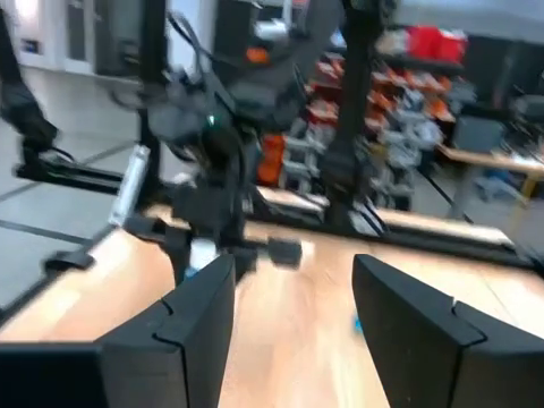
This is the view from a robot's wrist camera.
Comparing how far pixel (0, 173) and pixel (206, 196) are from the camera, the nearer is pixel (206, 196).
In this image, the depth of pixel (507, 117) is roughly seven feet.
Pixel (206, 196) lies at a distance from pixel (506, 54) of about eighteen feet.
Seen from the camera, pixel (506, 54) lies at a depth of fifteen feet.
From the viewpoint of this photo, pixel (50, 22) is seventeen feet away.
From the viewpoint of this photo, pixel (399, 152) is seven feet away.
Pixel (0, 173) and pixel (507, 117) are eleven feet apart.
